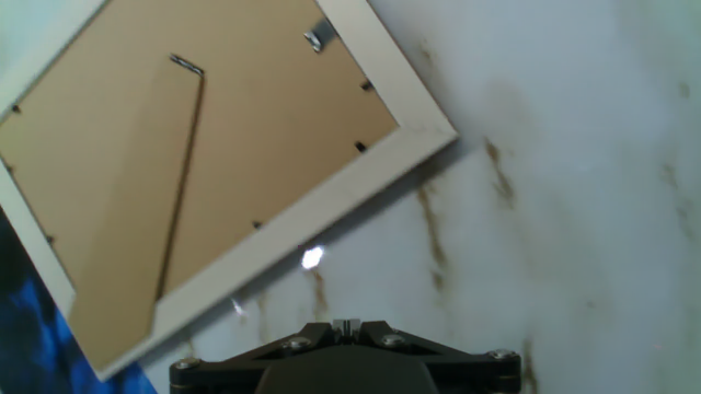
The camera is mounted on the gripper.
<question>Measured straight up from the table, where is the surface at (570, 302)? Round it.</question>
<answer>0.00 meters</answer>
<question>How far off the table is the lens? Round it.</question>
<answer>0.31 meters</answer>
